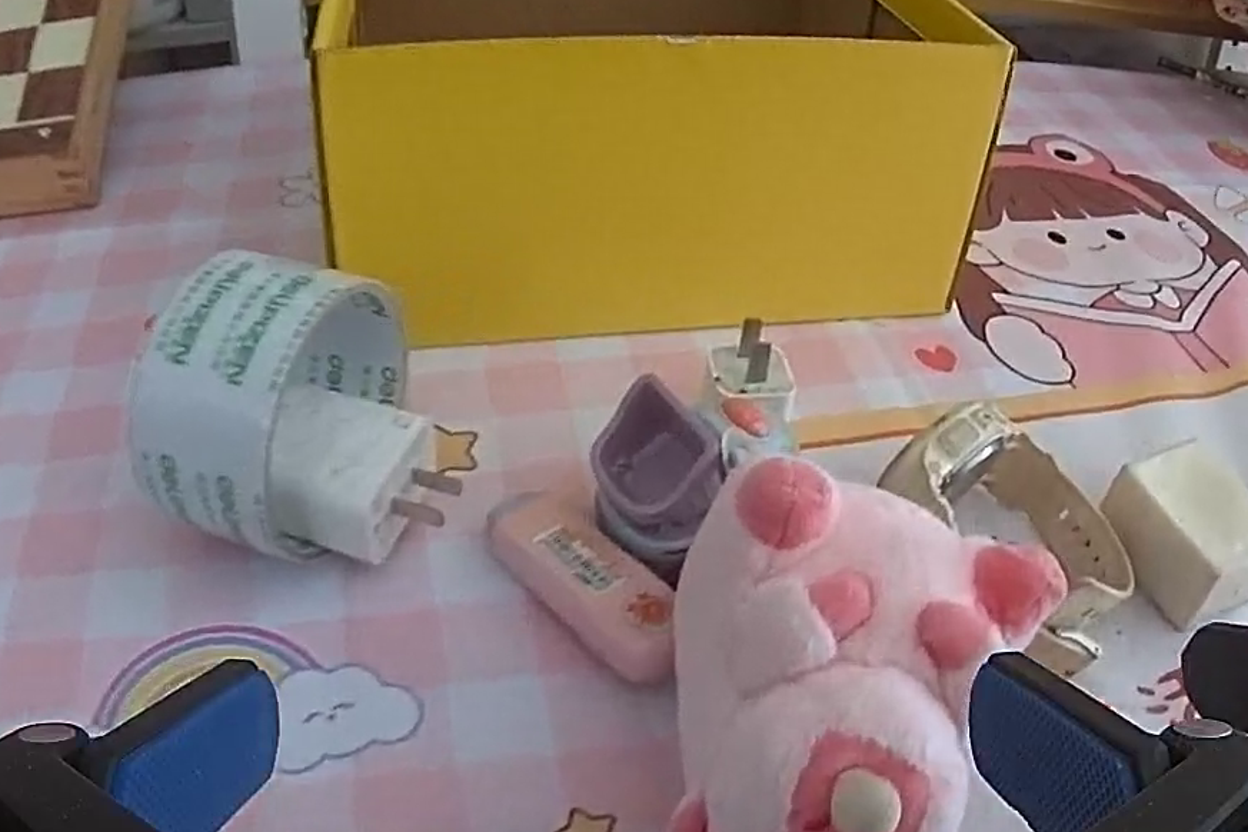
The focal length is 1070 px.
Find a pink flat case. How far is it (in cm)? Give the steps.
Position in the image: (583, 581)
Edges: (557, 619), (622, 551)
Size in the image = √((622 - 557)² + (619 - 551)²) = 94 px
Real size ≈ 2.6 cm
Depth = focal length · real size / size in the image = 1070 · 2.6 / 94 = 29.6 cm
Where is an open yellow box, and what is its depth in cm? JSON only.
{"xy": [655, 152], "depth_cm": 34.7}
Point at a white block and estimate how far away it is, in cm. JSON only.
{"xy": [1191, 531], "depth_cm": 29.7}
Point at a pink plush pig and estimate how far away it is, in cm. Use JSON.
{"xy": [826, 666], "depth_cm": 21.5}
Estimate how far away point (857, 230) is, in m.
0.386
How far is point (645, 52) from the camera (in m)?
0.321
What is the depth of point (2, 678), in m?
0.261
